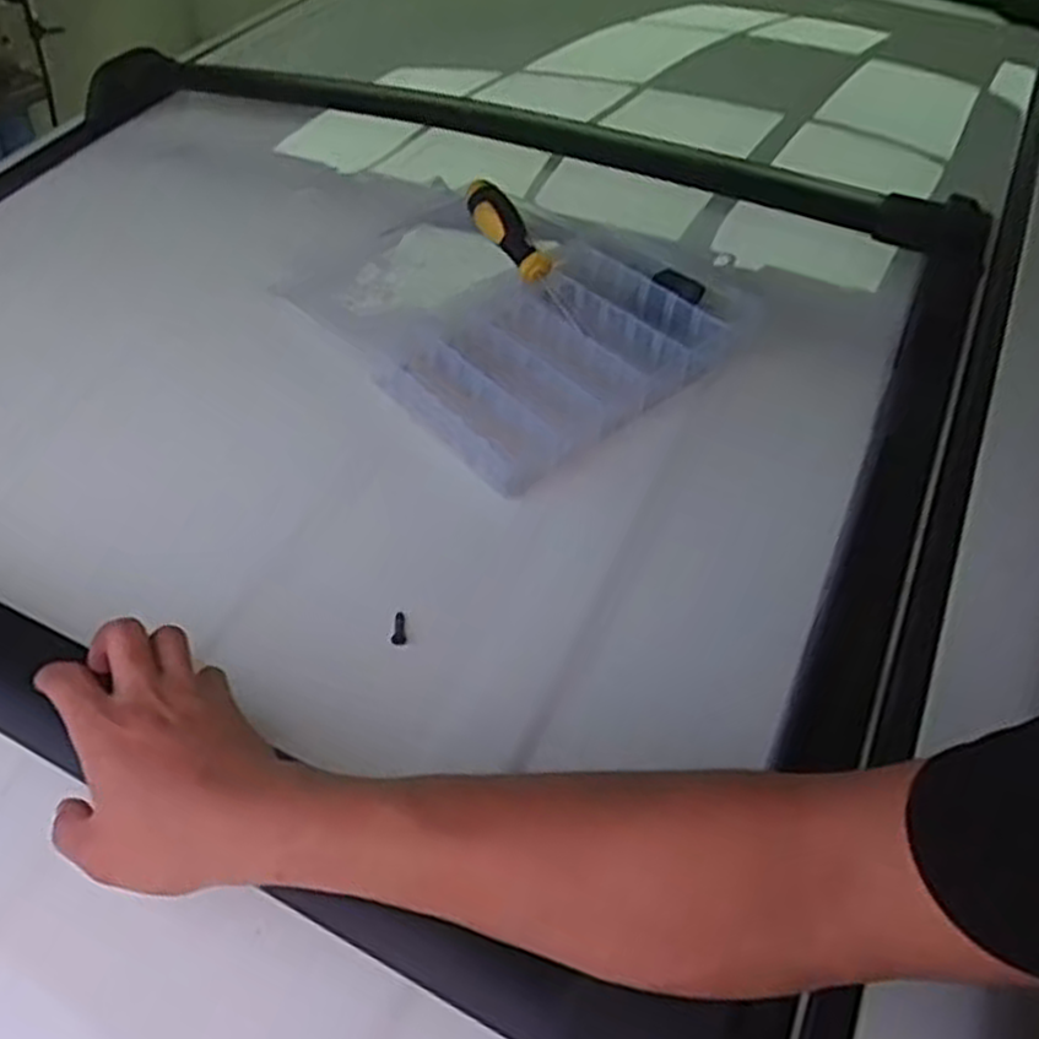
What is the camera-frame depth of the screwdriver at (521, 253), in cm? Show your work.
Opposite edges: (465, 199), (580, 329)
True size across the view ≈ 14.7 cm
Apparent size = sqrt((580 - 465)^2 + (329 - 199)^2) = 174 px
Focal length ≈ 950 px
Depth = focal length * true size / apparent size = 950 * 14.7 / 174 = 80.3 cm
